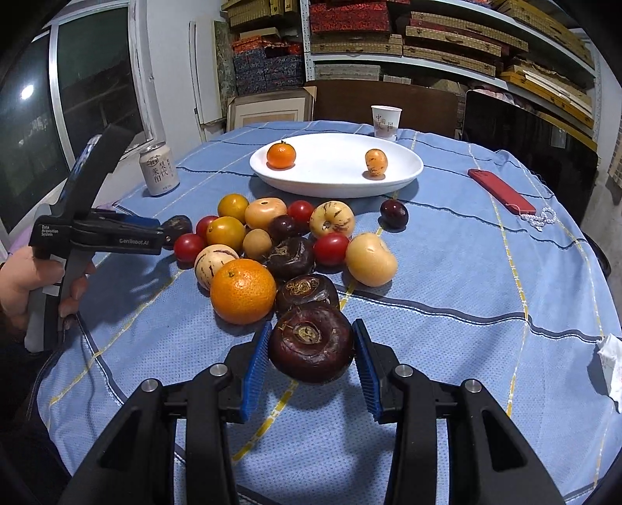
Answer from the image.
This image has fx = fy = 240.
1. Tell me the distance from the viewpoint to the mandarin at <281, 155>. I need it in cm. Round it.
33 centimetres
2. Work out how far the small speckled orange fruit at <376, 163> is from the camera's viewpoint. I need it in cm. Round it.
29 centimetres
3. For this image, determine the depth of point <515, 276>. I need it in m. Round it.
0.18 metres
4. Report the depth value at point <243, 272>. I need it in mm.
151 millimetres
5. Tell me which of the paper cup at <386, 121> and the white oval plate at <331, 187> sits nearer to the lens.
The white oval plate
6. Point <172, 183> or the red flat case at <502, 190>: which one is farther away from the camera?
Point <172, 183>
